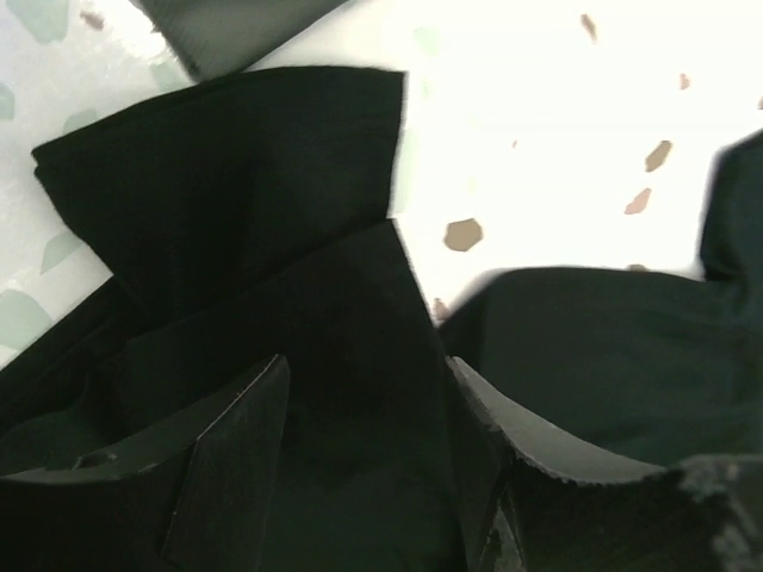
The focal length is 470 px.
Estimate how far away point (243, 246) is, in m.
0.149
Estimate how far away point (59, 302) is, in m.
0.138
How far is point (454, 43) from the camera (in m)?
0.162
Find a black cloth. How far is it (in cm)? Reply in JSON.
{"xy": [229, 197], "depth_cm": 14.3}
